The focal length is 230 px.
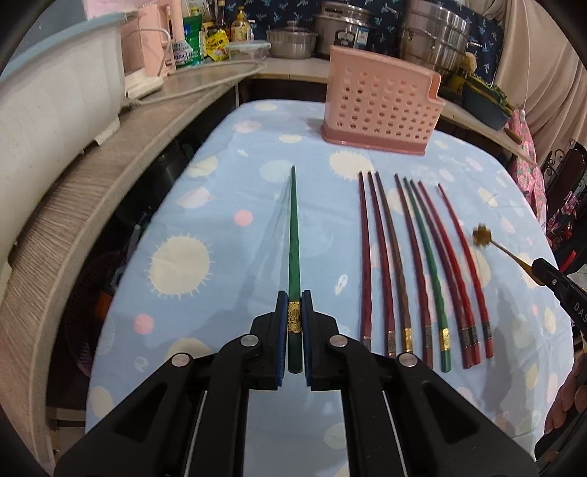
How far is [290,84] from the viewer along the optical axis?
50.2cm

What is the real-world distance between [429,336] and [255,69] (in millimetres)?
587

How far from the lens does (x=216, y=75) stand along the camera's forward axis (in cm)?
36.4

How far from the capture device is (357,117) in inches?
11.00

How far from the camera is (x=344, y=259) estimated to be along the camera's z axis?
0.652 ft

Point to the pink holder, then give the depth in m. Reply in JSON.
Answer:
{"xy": [382, 99], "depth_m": 0.250}

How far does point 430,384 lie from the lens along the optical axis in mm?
47

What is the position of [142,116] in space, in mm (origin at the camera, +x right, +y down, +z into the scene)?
(-228, -181, 244)

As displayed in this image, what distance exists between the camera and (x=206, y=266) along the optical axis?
0.19 m

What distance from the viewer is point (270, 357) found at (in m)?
0.07

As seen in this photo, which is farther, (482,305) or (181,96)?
(181,96)

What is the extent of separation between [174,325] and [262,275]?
8.7 centimetres

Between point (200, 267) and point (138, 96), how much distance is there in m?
0.38

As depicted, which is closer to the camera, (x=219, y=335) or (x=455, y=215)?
(x=219, y=335)

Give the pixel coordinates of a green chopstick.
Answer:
[294,235]

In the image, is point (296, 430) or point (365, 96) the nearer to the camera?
point (296, 430)

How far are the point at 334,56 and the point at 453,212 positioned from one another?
0.839ft

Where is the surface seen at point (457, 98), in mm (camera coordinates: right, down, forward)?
(616, -527, 559)

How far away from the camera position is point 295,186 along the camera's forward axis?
242 millimetres
